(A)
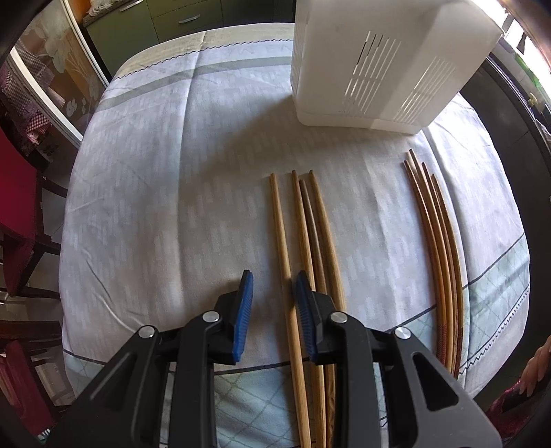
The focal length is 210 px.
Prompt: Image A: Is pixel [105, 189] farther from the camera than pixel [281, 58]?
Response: no

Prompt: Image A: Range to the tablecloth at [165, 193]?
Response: about 143 mm

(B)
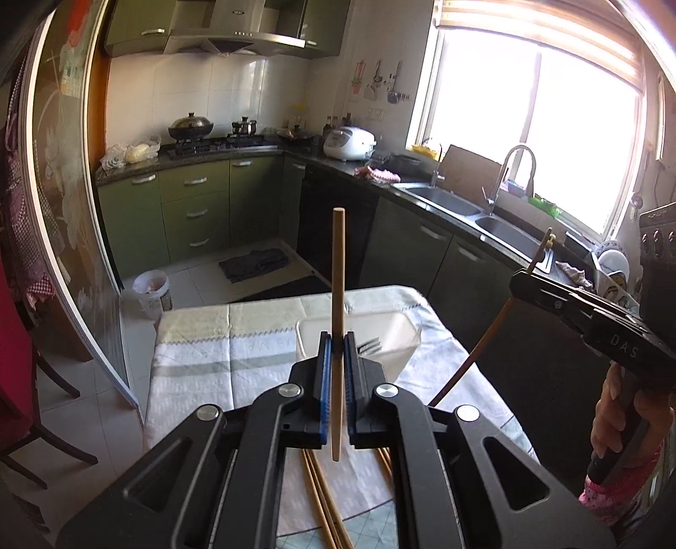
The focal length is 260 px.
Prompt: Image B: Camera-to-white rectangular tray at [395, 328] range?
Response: about 320 mm

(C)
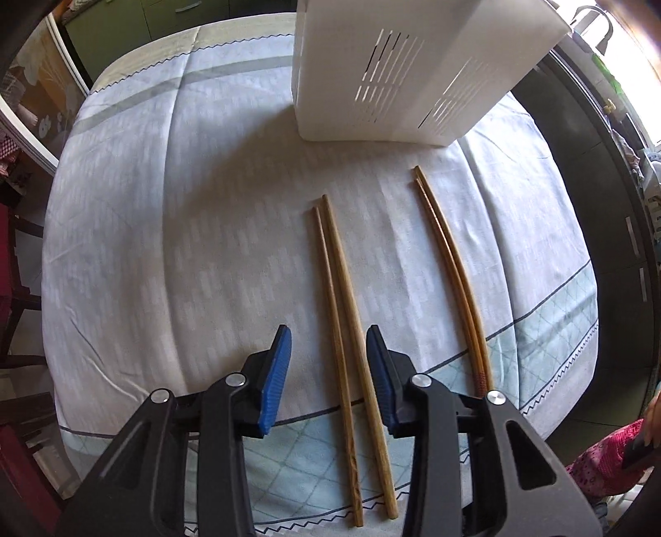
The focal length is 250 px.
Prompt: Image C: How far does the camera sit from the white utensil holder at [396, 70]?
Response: about 99 mm

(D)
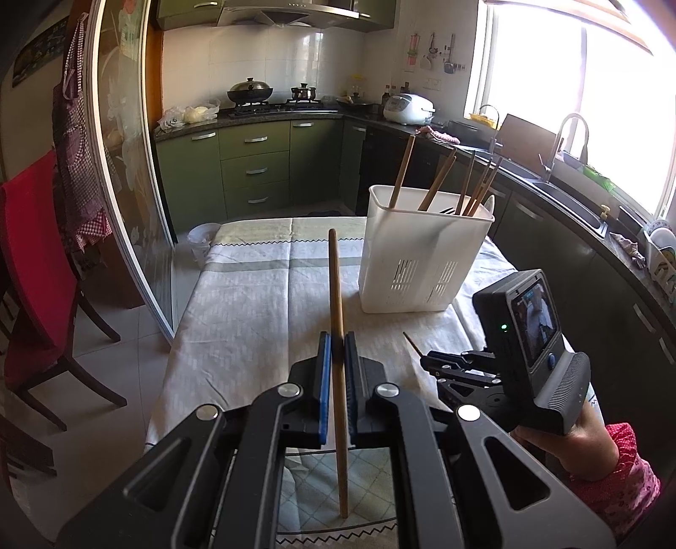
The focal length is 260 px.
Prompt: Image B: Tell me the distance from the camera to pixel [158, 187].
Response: about 1207 mm

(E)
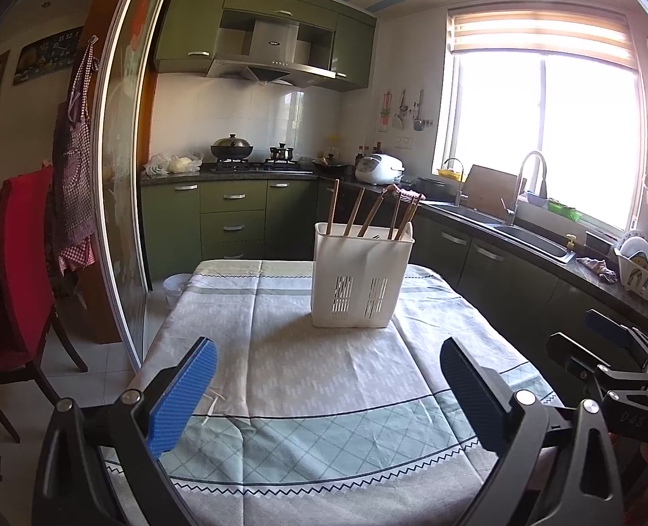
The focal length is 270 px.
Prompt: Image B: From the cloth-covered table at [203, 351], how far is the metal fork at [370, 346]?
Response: about 301 mm

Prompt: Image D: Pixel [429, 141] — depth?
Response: about 1048 mm

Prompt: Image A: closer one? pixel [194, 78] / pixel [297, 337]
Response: pixel [297, 337]

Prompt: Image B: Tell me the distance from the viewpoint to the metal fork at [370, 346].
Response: about 285 mm

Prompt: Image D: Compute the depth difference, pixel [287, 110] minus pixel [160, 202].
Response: about 229 mm

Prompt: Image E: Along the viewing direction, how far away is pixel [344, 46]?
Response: about 1741 mm

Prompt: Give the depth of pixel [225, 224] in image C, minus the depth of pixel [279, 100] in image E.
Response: -1940 mm

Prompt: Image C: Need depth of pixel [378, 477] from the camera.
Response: about 126 mm

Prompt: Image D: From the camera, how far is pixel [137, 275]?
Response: about 695 mm

